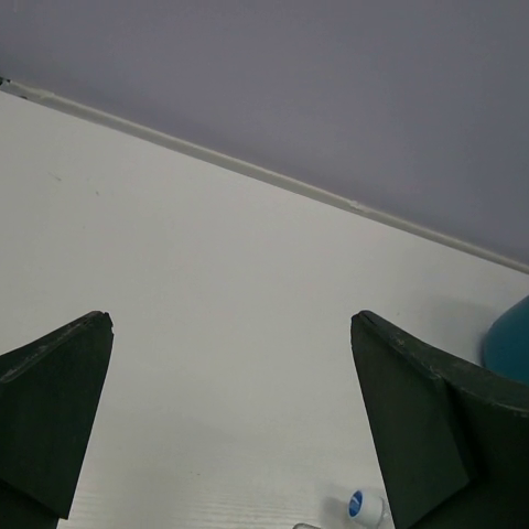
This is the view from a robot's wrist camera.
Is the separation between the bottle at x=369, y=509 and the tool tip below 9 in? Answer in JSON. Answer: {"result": false}
